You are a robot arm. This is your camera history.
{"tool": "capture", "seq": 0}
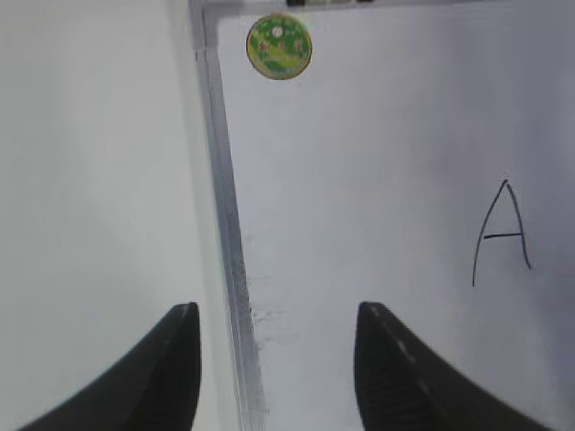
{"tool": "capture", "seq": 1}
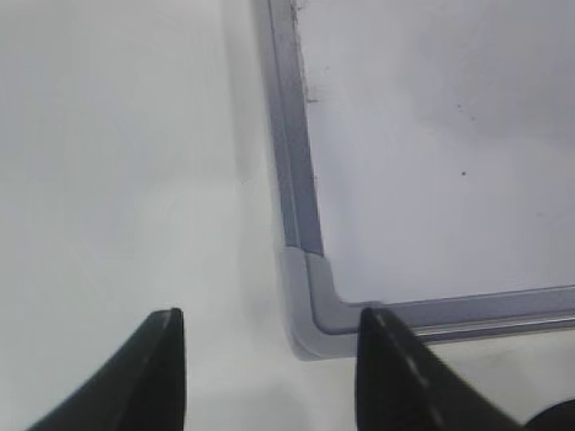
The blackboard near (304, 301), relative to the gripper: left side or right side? right
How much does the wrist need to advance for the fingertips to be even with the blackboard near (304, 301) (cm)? 12.6
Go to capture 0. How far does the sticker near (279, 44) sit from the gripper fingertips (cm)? 31.6
